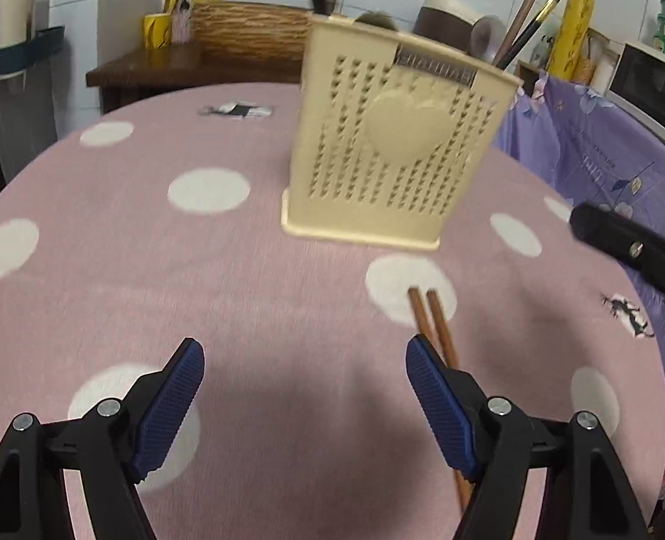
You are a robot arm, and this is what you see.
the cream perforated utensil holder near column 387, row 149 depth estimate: 0.197 meters
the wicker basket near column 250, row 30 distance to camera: 0.519 meters
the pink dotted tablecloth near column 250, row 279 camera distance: 0.206 meters
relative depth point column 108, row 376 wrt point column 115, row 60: -0.422 meters
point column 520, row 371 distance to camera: 0.199 meters
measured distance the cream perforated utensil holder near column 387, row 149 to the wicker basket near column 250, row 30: 0.546 meters
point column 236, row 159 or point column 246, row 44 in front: Point column 236, row 159
